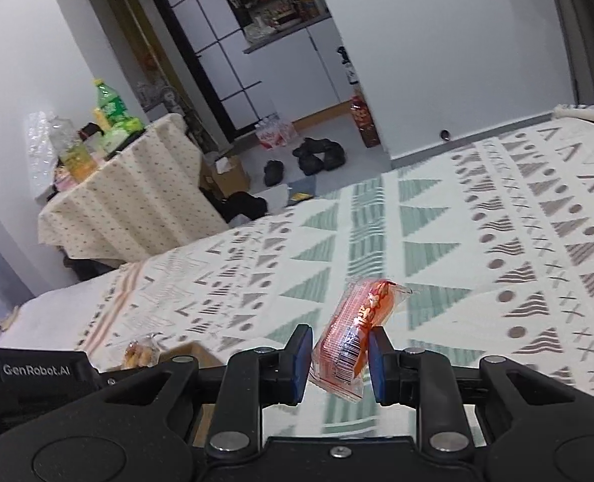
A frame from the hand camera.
more remote of the point at (204, 183) and the point at (292, 253):
The point at (204, 183).
the point at (42, 284) depth from viewpoint:
153cm.
measured depth of the point at (327, 155):
190cm.
the point at (99, 217) camera range:
91cm.
the point at (529, 192) camera depth:
41cm.
camera range to the point at (469, 64):
124cm.
distance from the point at (42, 284) to the point at (469, 64):
215cm.
